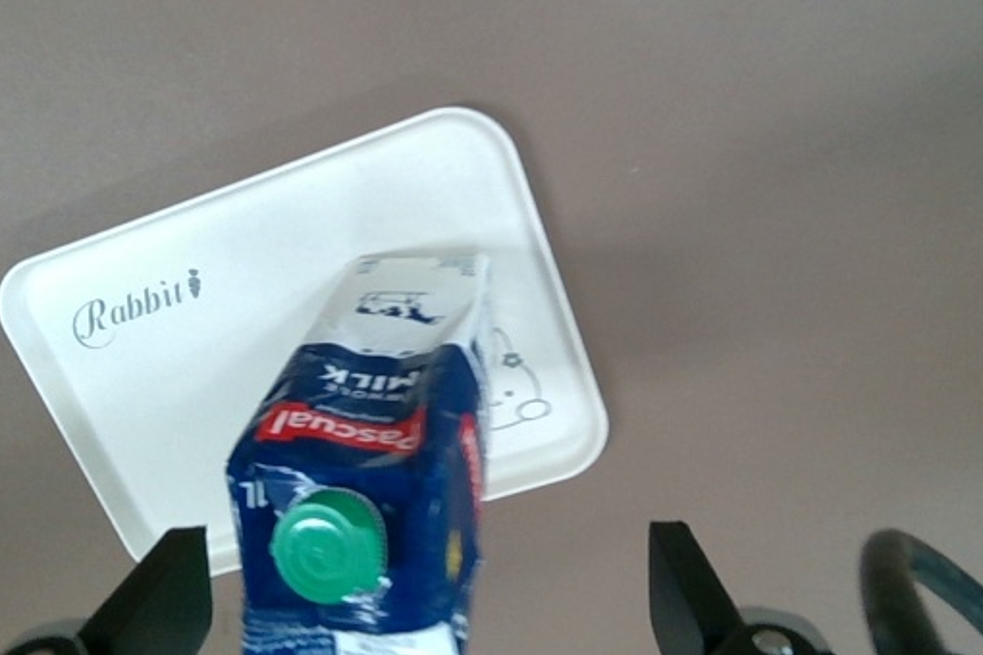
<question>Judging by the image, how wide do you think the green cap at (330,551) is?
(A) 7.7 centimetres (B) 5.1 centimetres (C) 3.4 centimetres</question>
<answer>(C)</answer>
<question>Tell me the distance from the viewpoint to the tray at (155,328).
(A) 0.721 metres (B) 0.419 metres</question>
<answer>(B)</answer>
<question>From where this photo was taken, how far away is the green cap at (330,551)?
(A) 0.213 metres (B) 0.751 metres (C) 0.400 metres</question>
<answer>(A)</answer>
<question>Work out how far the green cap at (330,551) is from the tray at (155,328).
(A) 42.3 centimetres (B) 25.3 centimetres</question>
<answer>(B)</answer>
